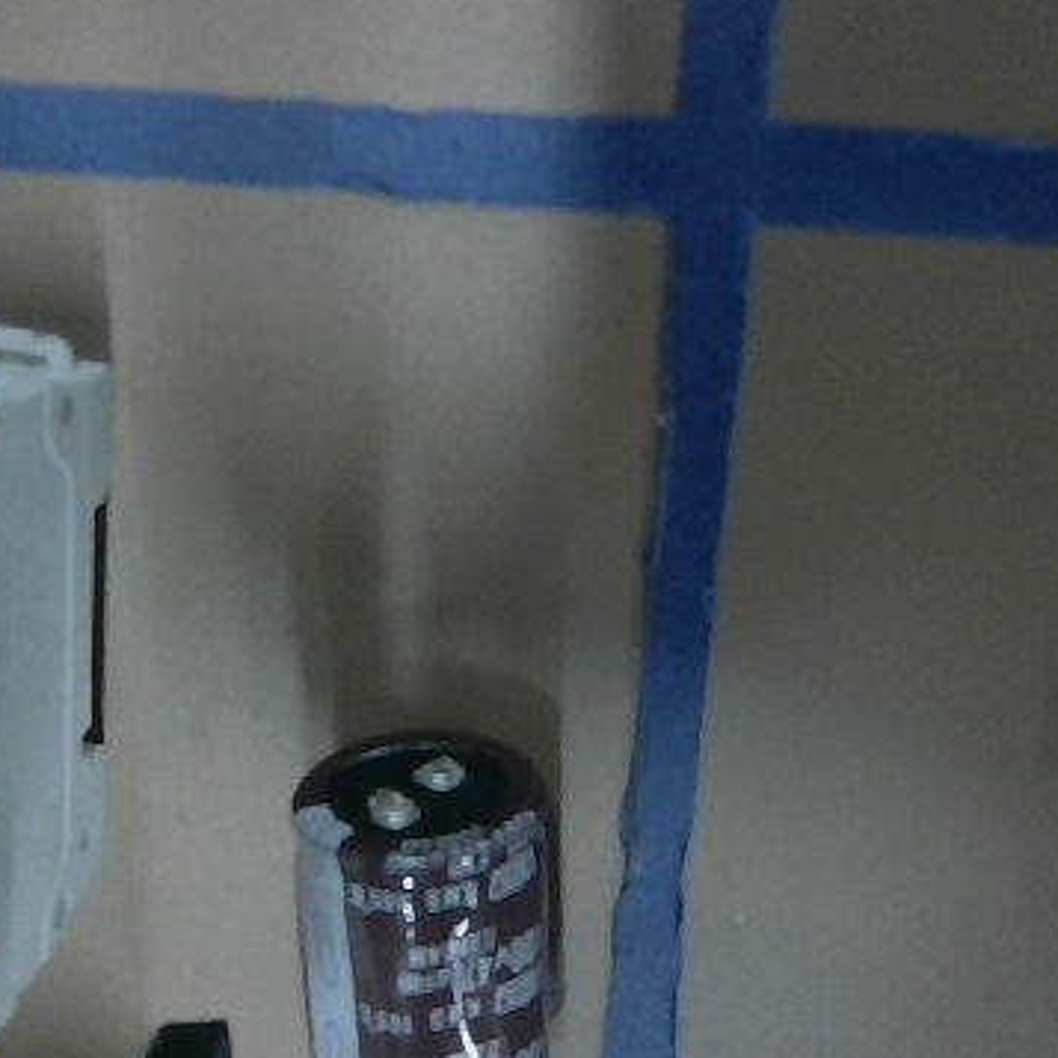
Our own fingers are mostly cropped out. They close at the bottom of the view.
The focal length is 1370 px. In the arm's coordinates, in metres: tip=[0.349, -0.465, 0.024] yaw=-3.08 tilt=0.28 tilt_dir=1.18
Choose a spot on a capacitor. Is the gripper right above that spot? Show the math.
Capacitor: at (431, 964)
Going straight down, the gripper lands at: (651, 905)
Error right in the picture ~ -0.023 m
Error up in the picture ~ 0.011 m (measured parallel to the ground, though from here the point appears below the landing spot)
Picture right, in the arm's axes = (cos(yaw), sin(yaw)) = (cos(-3.08), sin(-3.08)) = (-0.998, -0.062)
Picture up, in the arm's axes = (-sin(yaw), cos(yaw)) = (0.062, -0.998)
Move = error right * picture right + error up * picture up = -0.023 * (-0.998, -0.062) + 0.011 * (0.062, -0.998) = (0.024, -0.010) m
New position = tip + move = (0.349, -0.465) + (0.024, -0.010) = (0.373, -0.475) m
Distance to move = sqrt(0.024**2 + (-0.010)**2) = 0.026 m
Lined up (within 0.02 m)? 0.026 >= 0.02, so no
